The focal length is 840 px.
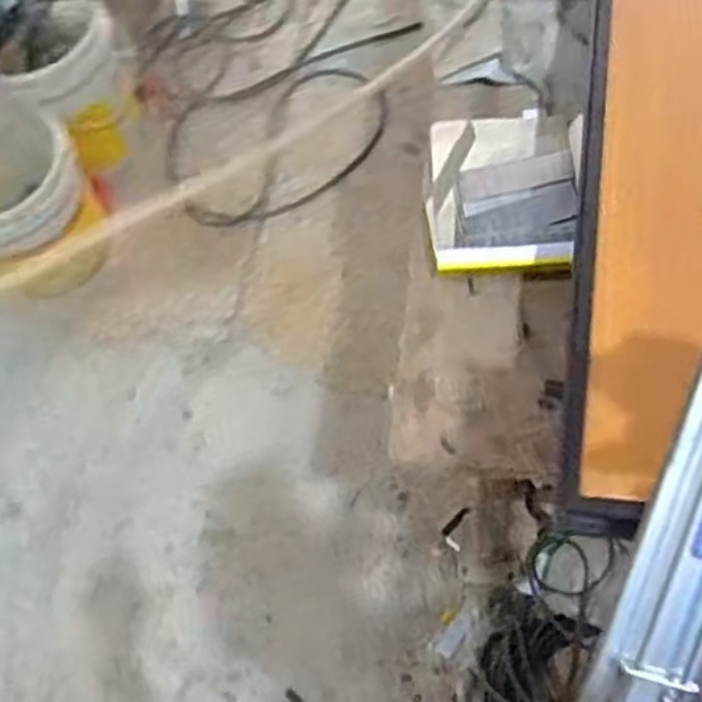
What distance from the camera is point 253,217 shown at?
1906 millimetres

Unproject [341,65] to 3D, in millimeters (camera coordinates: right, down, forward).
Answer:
(-5, -605, 2015)

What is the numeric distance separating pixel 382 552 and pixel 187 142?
41.44 inches

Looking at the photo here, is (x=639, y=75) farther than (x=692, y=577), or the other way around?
(x=639, y=75)

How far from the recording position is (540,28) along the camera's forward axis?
815 millimetres

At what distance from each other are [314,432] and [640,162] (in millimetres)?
1094

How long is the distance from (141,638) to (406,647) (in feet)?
1.56

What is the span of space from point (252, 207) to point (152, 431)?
53.6cm

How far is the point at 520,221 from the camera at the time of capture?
0.74 metres

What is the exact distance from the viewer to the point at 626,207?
1.972 ft

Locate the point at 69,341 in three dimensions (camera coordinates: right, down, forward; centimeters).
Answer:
(-56.5, -0.1, 185.1)

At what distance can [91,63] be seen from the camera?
177.5 centimetres

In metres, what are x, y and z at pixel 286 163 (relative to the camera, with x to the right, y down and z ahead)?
(-0.126, -0.386, 1.969)

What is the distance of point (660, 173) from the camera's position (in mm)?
615

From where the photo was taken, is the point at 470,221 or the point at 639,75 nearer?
the point at 639,75

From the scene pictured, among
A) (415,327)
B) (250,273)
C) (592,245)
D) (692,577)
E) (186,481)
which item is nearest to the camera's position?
(692,577)

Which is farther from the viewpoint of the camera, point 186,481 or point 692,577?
point 186,481

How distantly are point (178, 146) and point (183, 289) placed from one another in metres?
0.37

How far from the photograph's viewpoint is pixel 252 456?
1.65m

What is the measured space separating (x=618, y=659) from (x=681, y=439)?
0.09m

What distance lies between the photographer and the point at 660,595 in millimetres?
294

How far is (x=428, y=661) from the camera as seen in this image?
1396mm

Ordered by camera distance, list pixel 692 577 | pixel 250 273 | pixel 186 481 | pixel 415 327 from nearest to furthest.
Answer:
pixel 692 577, pixel 415 327, pixel 186 481, pixel 250 273
